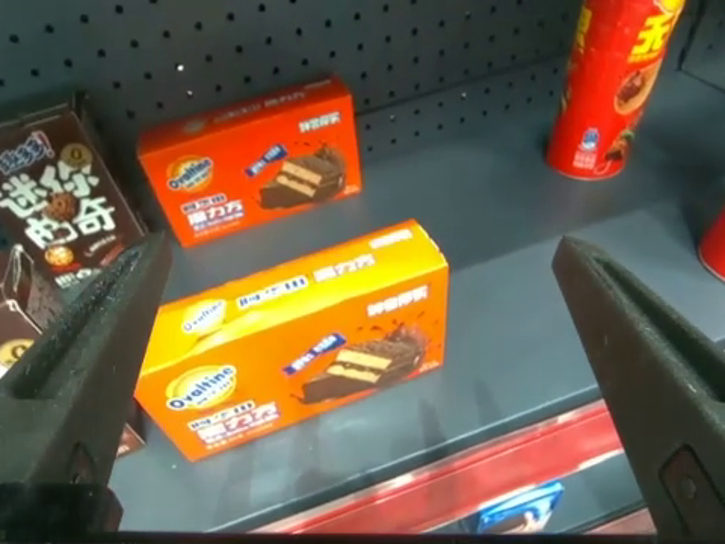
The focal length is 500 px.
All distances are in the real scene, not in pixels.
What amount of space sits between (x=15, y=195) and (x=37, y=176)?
2.3cm

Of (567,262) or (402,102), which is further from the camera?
(402,102)

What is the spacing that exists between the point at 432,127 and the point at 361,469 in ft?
1.105

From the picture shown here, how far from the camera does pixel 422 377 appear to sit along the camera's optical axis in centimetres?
33.4

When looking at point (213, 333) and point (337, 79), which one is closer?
point (213, 333)

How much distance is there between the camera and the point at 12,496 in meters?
0.060

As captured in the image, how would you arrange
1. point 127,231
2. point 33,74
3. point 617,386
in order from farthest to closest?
point 127,231 → point 33,74 → point 617,386

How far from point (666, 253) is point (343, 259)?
0.886 feet

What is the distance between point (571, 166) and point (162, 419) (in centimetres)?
38.7

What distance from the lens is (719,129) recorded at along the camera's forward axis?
1.626ft

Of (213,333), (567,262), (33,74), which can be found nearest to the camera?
(567,262)

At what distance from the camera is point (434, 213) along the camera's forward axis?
0.440 m

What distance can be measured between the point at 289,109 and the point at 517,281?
8.67 inches

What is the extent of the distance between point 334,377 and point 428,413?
2.62 inches

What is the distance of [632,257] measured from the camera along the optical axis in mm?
391

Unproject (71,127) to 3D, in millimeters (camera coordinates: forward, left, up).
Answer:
(328, 200, 100)

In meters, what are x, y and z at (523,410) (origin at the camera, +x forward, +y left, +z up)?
(0.314, -0.099, -0.085)

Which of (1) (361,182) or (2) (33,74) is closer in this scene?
(2) (33,74)

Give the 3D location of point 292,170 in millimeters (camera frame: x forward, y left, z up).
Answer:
(426, 60, 88)

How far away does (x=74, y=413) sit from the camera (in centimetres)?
7.4

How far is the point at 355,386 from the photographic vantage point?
1.025 feet

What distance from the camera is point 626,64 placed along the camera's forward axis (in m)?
0.374

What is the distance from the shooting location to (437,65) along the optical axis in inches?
17.93
